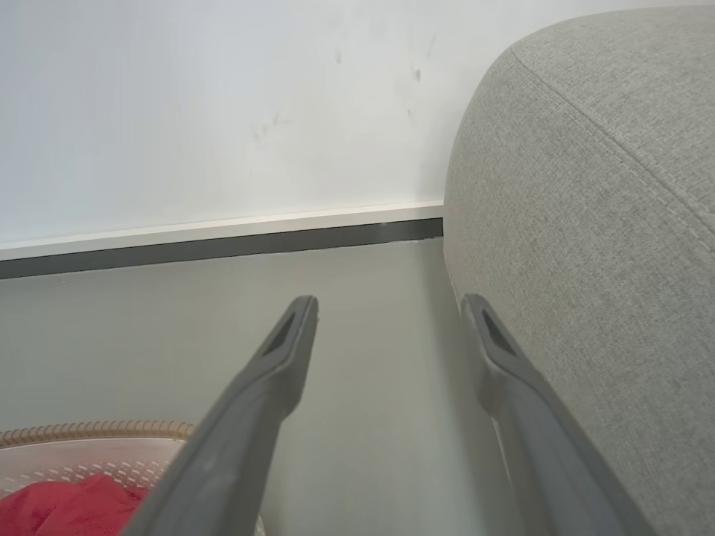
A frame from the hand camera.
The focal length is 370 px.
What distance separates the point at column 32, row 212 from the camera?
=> 58.0 centimeters or so.
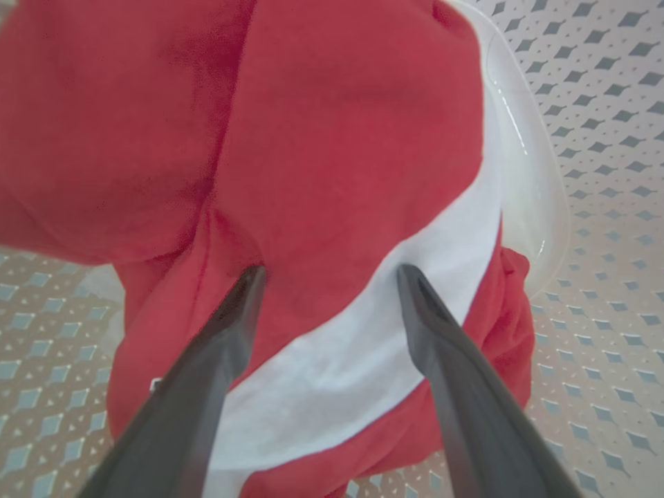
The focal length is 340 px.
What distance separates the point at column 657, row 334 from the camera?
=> 12.7 centimeters or so.
